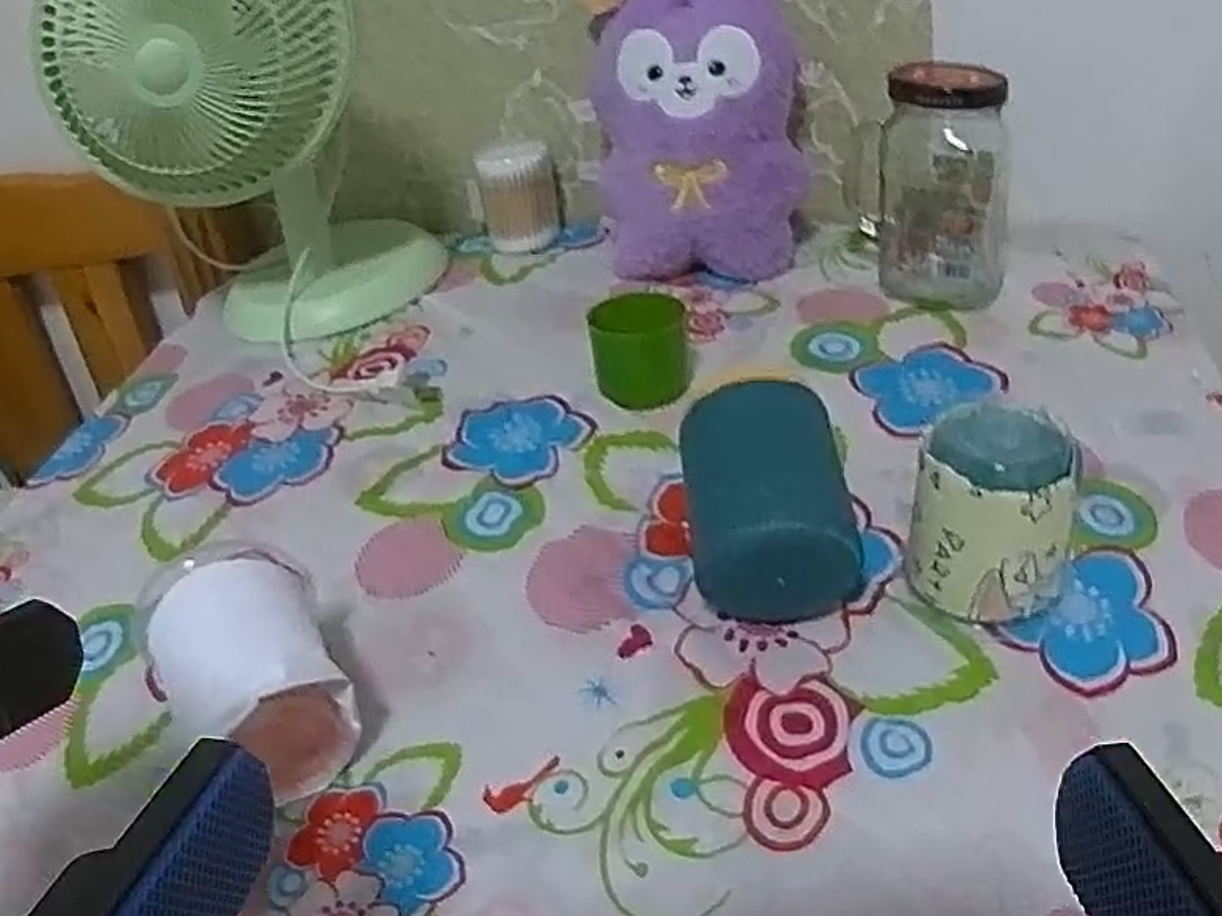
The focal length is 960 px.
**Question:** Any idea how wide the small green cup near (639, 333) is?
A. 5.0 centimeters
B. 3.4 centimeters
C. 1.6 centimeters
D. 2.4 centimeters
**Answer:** A.

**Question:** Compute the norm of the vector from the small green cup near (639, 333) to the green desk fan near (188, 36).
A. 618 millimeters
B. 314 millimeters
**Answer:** B.

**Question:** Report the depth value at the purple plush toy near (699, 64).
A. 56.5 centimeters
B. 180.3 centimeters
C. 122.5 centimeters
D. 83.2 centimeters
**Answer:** A.

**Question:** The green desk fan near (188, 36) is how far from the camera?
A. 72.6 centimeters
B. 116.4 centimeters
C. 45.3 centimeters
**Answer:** C.

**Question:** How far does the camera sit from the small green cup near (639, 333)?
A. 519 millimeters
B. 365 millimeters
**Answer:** A.

